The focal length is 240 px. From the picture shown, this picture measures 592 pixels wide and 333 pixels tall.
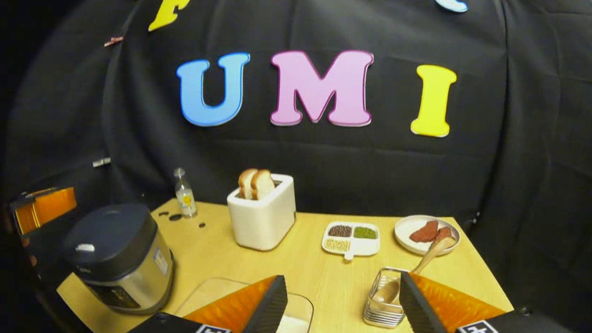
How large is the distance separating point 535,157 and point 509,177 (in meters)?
0.16

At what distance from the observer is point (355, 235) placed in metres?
0.61

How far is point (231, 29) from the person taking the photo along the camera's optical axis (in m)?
0.72

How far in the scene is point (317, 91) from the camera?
0.75 m

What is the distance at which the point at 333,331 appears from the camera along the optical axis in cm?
30.3

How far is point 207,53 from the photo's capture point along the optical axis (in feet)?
2.47

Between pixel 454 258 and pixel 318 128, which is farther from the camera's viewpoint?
pixel 318 128

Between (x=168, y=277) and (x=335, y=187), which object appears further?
(x=335, y=187)

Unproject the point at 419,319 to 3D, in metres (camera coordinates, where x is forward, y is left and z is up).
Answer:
(0.079, -0.058, -0.089)

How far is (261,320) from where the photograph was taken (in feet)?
0.28

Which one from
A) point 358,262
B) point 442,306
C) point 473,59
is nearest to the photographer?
point 442,306

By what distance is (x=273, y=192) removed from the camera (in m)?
0.60

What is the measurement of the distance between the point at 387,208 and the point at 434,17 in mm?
923

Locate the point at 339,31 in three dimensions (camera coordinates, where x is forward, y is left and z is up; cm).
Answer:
(68.0, -12.6, 54.9)

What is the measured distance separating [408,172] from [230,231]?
670 mm

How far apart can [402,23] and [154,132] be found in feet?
3.59

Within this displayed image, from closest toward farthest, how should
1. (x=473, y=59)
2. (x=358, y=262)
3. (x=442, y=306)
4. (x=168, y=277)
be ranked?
1. (x=442, y=306)
2. (x=168, y=277)
3. (x=358, y=262)
4. (x=473, y=59)

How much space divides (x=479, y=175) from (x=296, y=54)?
918 millimetres

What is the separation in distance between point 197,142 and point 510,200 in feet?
4.24

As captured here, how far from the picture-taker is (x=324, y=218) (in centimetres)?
74.3

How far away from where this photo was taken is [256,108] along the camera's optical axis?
31.15 inches

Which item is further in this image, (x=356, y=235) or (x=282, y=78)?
(x=282, y=78)

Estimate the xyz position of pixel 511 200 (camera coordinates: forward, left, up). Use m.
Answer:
(0.606, -0.851, -0.146)
